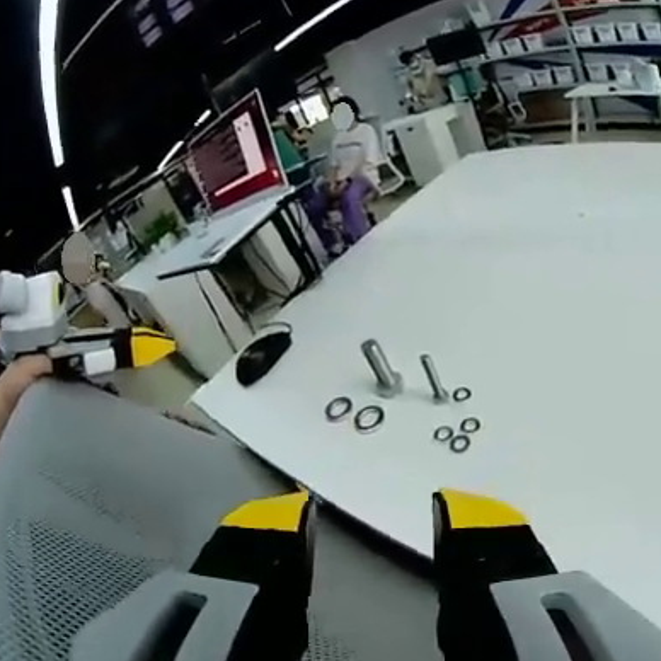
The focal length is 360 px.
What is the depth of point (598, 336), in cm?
32.3
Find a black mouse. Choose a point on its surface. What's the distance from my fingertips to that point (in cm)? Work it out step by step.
Where the fingertips would meet: pixel (386, 483), depth ≈ 12.8 cm
Black mouse: pixel (264, 350), depth ≈ 54.9 cm
Ahead = object depth − fingertip depth = 54.9 − 12.8 = 42.1 cm
Right of the fingertips ≈ -15.5 cm
Down from the fingertips ≈ -3.5 cm
Straight-line distance = √(ahead² + right² + down²) = √(42.1² + (-15.5)² + (-3.5)²) = 45.0 cm
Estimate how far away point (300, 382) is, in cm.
48.5
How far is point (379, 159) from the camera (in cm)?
257.8
